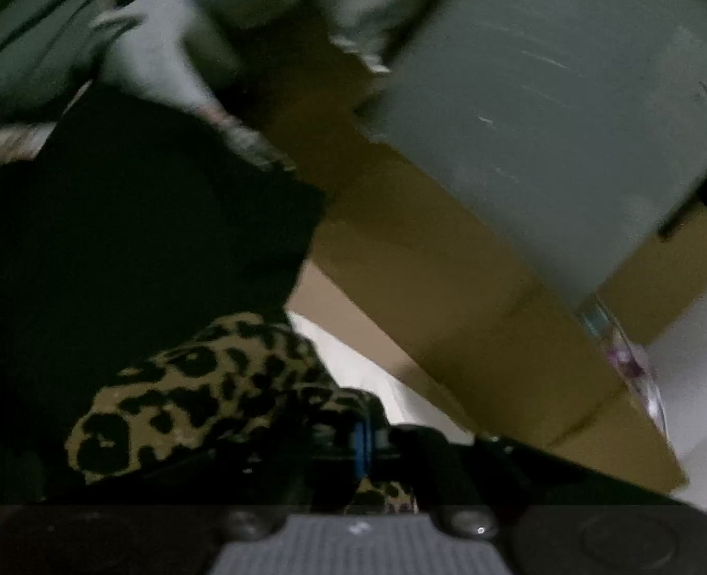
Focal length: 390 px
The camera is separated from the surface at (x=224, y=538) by 5 centimeters.
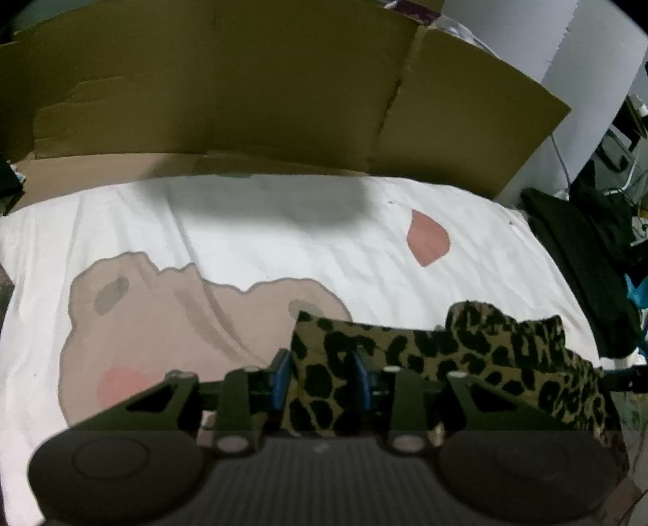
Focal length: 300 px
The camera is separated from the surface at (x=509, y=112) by 26 centimeters.
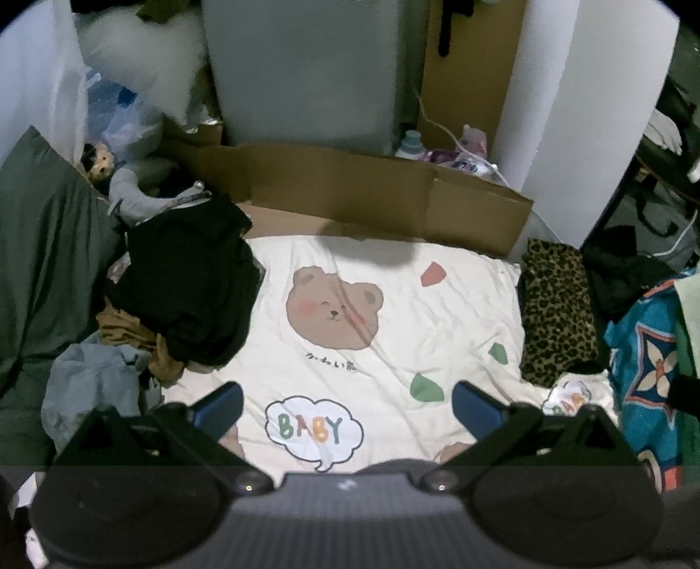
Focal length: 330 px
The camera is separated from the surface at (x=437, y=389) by 56 centimeters.
